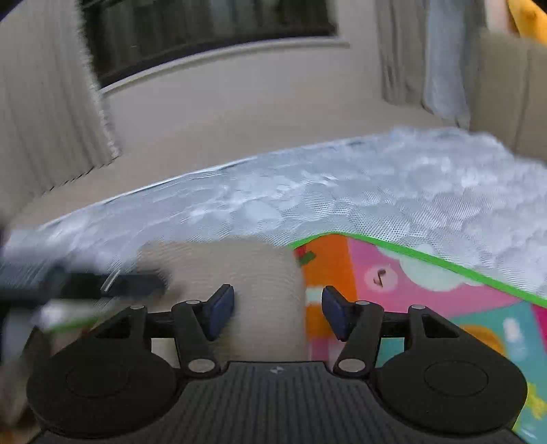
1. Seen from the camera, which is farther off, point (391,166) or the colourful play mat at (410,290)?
point (391,166)
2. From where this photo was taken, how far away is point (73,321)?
21.1 centimeters
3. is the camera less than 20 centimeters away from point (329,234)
no
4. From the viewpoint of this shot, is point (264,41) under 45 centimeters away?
no
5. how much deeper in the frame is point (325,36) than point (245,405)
97.8 centimeters
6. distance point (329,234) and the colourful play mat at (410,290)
10.7 centimeters
